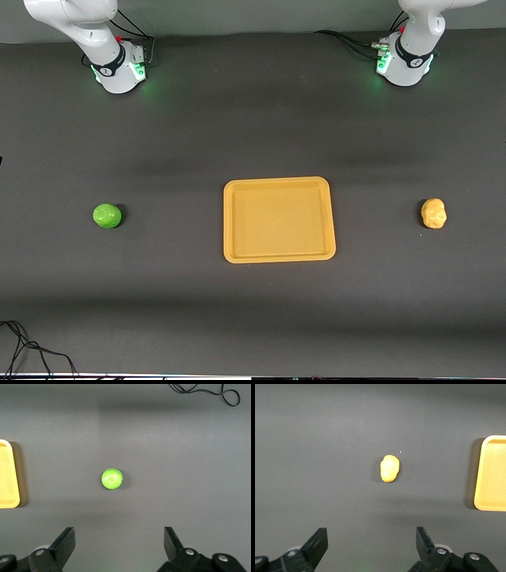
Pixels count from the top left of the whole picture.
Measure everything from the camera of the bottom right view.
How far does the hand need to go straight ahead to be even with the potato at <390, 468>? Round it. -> 35 centimeters.
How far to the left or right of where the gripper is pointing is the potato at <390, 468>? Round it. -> Right by 4 centimeters.
